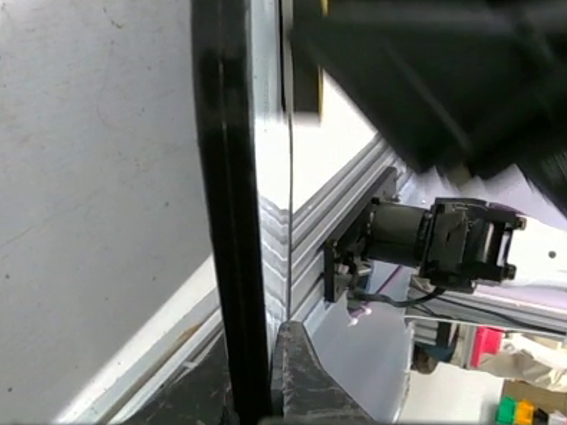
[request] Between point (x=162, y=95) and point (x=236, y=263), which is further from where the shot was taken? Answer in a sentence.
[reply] Point (x=162, y=95) is further.
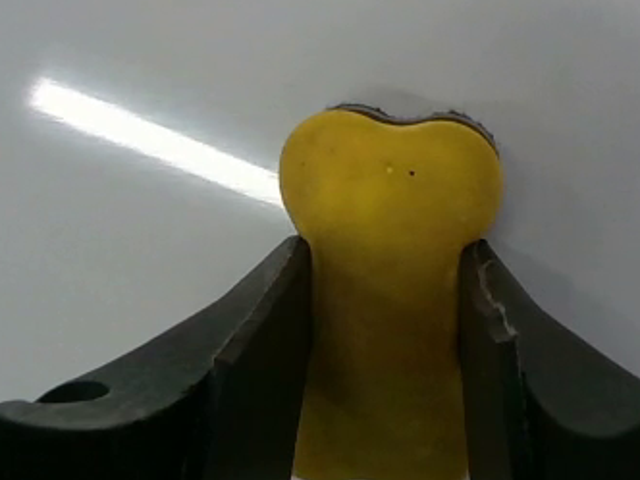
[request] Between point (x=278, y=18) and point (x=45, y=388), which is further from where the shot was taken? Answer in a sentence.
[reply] Point (x=45, y=388) is further.
